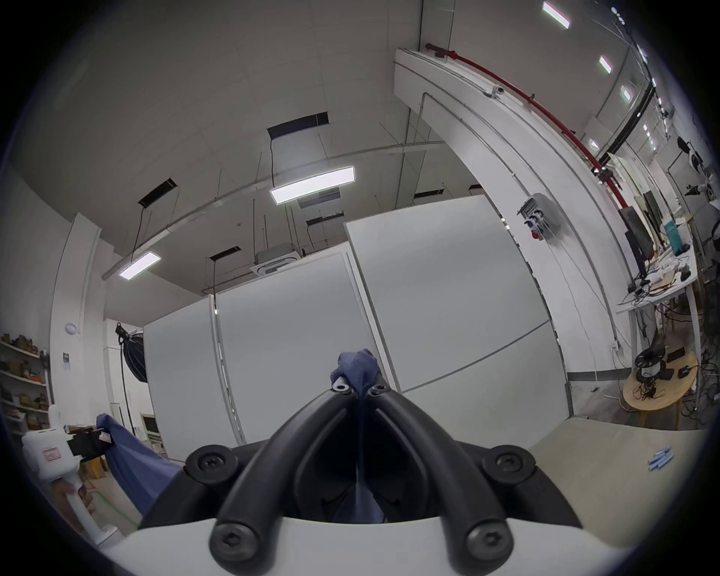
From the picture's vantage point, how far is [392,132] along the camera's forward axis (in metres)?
4.106

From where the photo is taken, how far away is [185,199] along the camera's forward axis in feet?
12.068

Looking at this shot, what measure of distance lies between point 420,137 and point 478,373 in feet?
15.560

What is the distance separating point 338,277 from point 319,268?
0.136 metres

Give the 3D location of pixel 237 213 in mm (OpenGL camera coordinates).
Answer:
(-3358, 2065, -5031)

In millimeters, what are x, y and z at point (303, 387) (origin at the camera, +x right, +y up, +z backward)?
(-321, -561, -1097)

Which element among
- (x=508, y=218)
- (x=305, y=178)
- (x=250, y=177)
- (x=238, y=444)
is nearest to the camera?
(x=238, y=444)

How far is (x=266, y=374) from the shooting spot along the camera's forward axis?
1127 mm

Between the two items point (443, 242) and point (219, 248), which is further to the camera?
point (219, 248)

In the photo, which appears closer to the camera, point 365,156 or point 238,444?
point 238,444

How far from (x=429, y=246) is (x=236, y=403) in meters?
1.590

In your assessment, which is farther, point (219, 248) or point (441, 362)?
point (219, 248)

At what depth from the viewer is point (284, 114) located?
118.60 inches

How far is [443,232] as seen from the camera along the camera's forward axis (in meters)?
1.345

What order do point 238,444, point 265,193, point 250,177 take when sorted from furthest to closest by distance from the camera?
point 265,193, point 250,177, point 238,444

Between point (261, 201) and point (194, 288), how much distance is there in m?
5.495

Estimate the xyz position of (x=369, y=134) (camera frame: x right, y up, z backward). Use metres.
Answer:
(0.226, 3.496, -4.042)

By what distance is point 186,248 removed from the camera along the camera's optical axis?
17.111 ft

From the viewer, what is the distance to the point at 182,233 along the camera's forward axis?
15.273ft

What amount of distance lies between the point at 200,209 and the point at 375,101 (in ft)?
13.406

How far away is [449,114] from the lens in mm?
2112

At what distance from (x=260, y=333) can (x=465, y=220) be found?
1585mm

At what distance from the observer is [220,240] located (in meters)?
5.658
